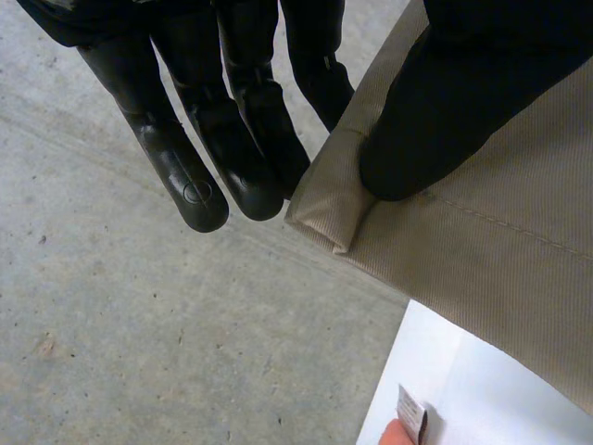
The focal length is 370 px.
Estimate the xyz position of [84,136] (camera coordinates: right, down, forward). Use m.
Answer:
(-0.309, -0.129, 0.524)

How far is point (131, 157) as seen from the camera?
0.523m

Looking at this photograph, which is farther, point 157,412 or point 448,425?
point 157,412

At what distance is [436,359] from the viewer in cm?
34.8

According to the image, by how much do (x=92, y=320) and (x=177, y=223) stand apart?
165 millimetres

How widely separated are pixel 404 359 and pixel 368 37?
0.495 metres

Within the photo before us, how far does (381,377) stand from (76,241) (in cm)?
45.0

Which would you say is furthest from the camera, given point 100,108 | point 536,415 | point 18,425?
point 100,108

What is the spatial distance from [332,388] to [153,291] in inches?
10.61

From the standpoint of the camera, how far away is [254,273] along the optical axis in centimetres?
49.9

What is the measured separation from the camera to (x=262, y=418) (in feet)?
1.513

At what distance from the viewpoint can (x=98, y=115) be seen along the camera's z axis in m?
0.533

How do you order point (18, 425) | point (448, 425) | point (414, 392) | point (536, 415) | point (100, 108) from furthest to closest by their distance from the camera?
point (100, 108) → point (18, 425) → point (414, 392) → point (448, 425) → point (536, 415)

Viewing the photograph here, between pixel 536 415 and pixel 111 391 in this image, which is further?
pixel 111 391

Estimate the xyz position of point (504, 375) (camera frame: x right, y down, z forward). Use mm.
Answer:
(141, 102, 245)

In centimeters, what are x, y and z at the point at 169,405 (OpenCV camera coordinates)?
(-16.2, 22.8, 45.6)

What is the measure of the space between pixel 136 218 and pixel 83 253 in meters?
0.083

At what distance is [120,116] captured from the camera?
0.535 m

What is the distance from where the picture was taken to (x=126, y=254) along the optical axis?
49.3cm

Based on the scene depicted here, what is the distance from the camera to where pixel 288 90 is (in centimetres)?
56.2

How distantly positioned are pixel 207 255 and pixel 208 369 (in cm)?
14.9

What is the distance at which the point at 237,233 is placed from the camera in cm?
51.0
